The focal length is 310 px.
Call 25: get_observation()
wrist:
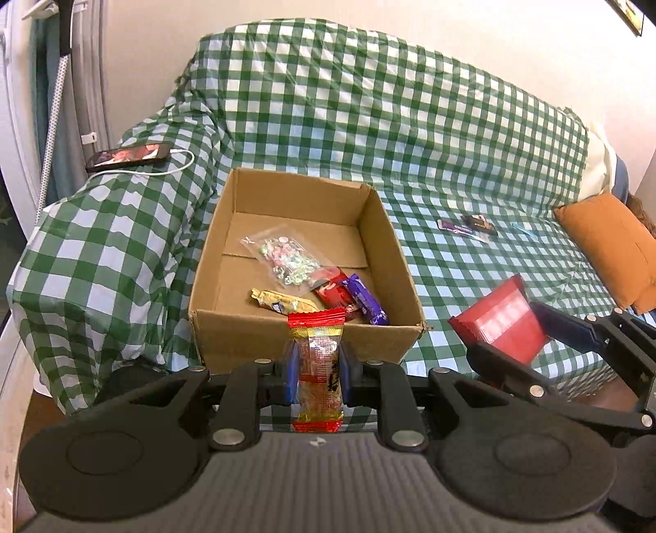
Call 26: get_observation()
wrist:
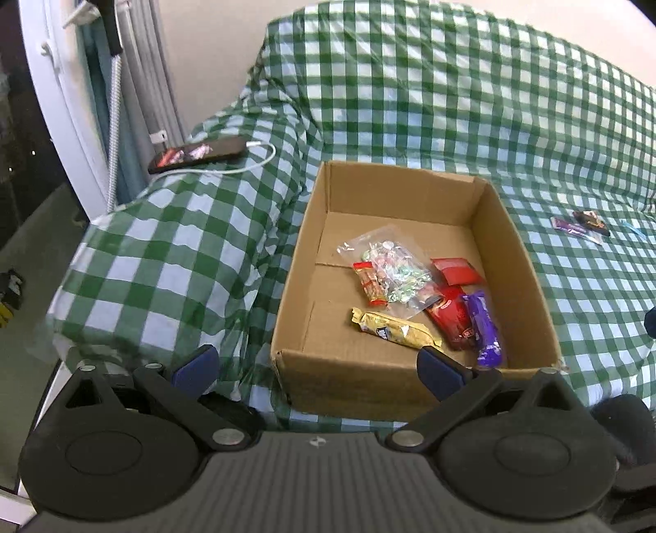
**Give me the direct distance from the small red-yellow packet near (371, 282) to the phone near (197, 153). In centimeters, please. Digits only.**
31.9

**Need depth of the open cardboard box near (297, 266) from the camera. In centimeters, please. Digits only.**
32.5

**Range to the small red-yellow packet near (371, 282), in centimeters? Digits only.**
38.3

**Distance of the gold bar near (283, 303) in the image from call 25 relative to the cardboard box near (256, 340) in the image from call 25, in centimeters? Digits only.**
10.4

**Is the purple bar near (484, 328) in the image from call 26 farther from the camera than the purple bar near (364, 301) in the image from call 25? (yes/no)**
no

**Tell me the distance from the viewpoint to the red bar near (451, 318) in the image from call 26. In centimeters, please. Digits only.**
36.0

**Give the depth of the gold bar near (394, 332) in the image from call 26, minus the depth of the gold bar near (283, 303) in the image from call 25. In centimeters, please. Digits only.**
-8.9

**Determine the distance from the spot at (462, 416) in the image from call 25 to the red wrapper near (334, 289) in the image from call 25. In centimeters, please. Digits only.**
42.0

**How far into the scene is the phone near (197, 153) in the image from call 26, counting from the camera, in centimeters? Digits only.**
41.2

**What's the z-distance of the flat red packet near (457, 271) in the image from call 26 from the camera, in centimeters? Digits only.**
39.7

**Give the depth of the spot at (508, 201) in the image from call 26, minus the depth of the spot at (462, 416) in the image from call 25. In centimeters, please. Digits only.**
52.0

